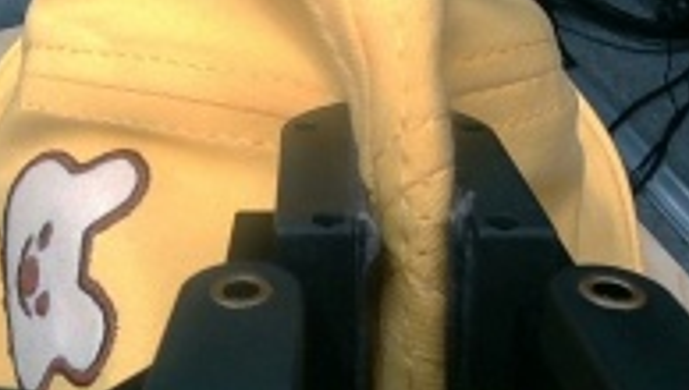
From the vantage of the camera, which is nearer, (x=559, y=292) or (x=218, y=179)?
(x=559, y=292)

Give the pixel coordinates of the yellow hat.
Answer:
(264, 15)

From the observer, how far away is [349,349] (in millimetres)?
83

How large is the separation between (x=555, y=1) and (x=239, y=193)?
1624mm

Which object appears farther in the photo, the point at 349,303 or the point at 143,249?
the point at 143,249

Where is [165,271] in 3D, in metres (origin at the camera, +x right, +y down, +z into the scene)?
(-0.030, 0.013, 0.131)

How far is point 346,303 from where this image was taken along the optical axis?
8.1 cm

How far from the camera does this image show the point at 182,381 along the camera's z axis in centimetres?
6.1

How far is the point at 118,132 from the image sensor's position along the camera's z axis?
0.141 meters

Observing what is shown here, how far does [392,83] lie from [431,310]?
2.6 cm

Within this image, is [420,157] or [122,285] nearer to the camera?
[420,157]

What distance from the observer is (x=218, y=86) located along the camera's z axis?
5.11 inches

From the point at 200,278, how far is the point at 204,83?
63 millimetres

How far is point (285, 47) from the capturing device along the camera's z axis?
0.124 m

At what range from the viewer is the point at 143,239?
133 mm

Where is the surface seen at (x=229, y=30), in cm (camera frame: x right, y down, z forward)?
(-2.0, -2.8, 12.8)

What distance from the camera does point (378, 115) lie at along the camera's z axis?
0.089 metres
